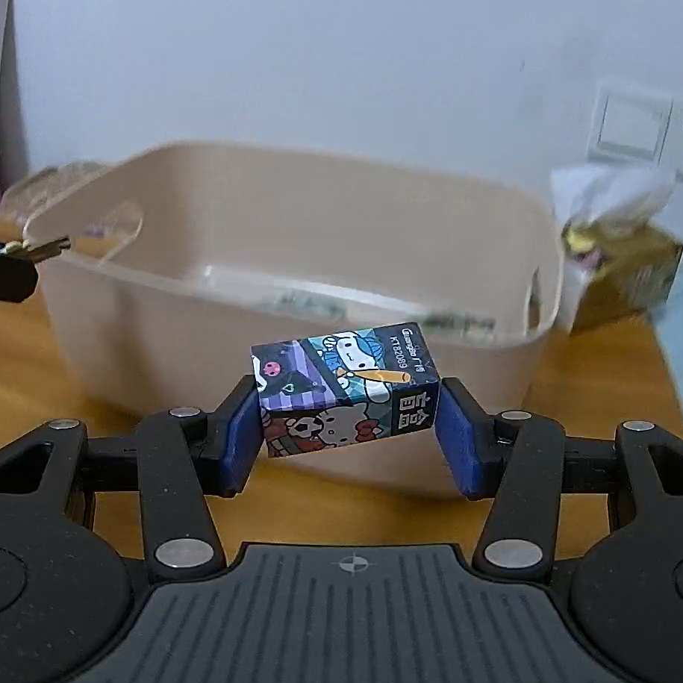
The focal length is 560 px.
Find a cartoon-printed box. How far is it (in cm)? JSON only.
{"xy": [347, 389], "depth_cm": 13.0}
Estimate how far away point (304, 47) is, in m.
0.599
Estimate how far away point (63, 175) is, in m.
0.680
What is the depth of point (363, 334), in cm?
14.3
